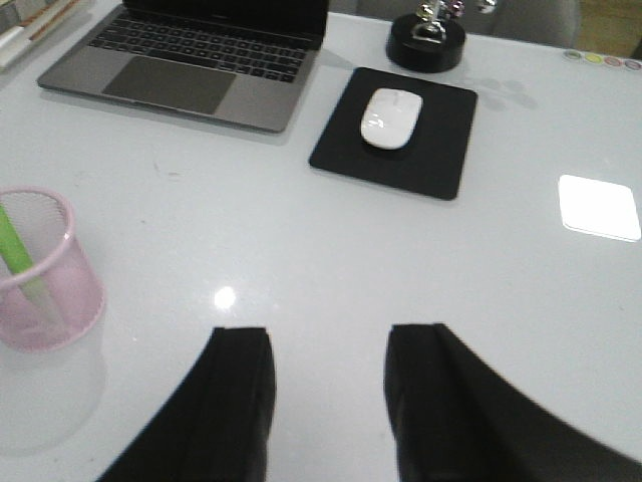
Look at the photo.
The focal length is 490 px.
Wider than 1.4 inches? I mean the mouse. Return a boolean.
true
Can you tell how far the mouse is from the camera in inches?
22 inches
